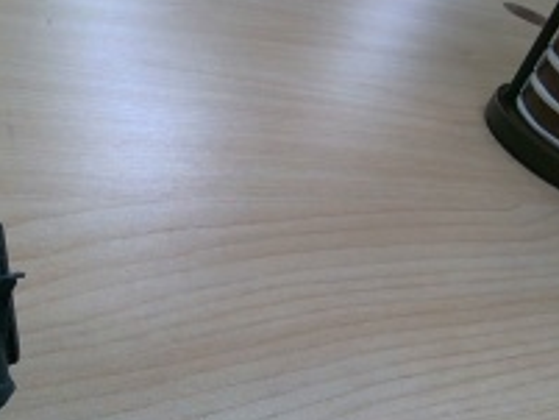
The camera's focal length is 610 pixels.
**How far from the camera would you say point (293, 187) is? Reply in plain English.**
22.8cm.

**Work out how far point (521, 6) is from the camera's viewpoint. Reply in plain English.**
Maybe 57.1cm.

**which one is more distant point (84, 162) or point (268, 26)
Reply in plain English.**
Point (268, 26) is further away.

**What is the depth value of point (360, 418)? Reply in plain English.**
Roughly 15.6cm.

**If I'm looking through this camera, how far away is point (257, 362)? Reply in plain English.**
15.9cm, roughly.

**Point (260, 212) — depth? Reply in plain English.**
Close to 20.9cm.

**How far apart are point (293, 187) and point (360, 418) in real space, point to point? Reply in plain English.**
Approximately 9.7cm.

